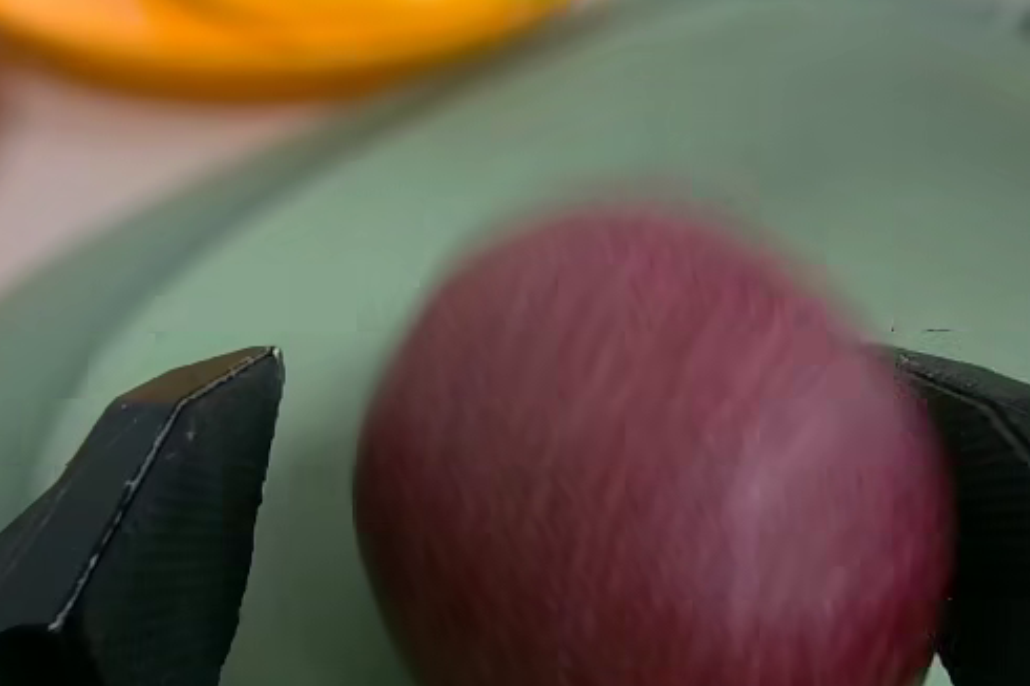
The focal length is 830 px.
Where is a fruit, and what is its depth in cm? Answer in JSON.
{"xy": [655, 506], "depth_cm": 6.3}
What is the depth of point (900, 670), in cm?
6.7
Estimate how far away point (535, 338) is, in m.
0.072
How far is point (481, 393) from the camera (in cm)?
7.1
